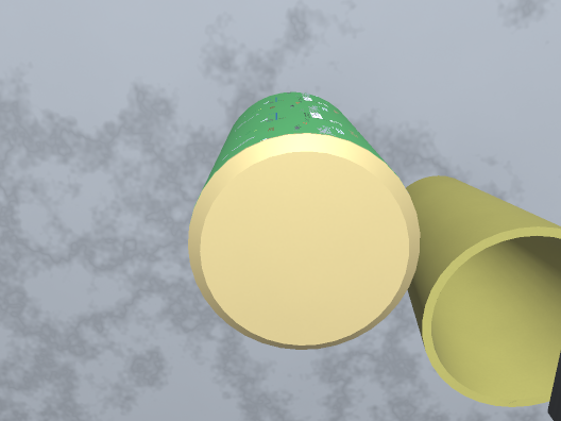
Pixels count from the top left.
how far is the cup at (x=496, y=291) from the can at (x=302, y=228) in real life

131 millimetres

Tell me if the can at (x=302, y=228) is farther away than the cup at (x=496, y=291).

No

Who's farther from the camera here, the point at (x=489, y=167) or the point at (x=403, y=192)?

The point at (x=489, y=167)

